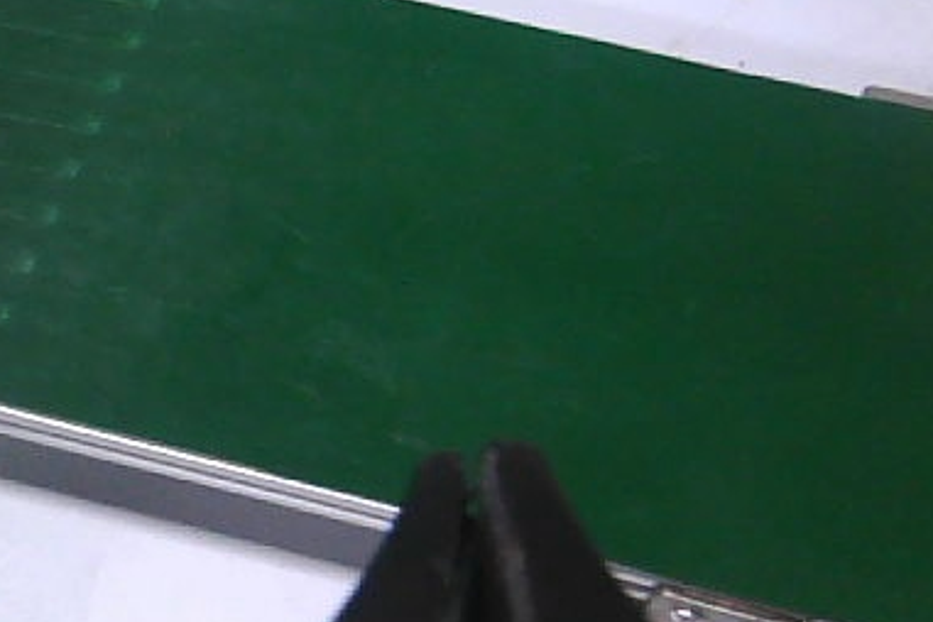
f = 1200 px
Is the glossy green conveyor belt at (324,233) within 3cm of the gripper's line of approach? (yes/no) no
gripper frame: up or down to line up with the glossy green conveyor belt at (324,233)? down
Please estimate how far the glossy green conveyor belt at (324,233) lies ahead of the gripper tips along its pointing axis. approximately 19.9cm
